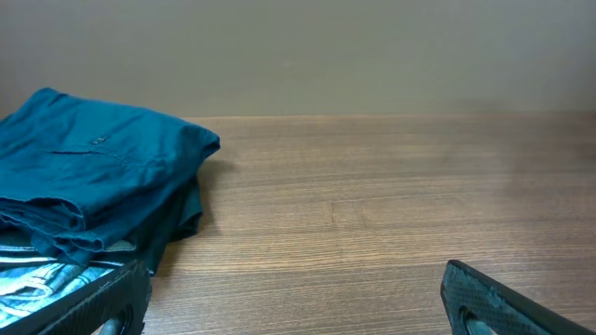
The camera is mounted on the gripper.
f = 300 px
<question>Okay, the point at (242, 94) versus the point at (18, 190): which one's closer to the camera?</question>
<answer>The point at (18, 190).</answer>
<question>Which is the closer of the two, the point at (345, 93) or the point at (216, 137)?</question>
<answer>The point at (216, 137).</answer>
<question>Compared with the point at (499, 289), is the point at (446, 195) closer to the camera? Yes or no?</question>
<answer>No.</answer>
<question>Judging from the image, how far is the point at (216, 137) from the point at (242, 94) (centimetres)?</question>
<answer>Around 19.8 centimeters.</answer>
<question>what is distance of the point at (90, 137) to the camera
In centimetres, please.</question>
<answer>Around 34.1 centimeters.</answer>
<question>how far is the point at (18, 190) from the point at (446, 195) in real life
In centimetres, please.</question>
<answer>Around 45.4 centimeters.</answer>
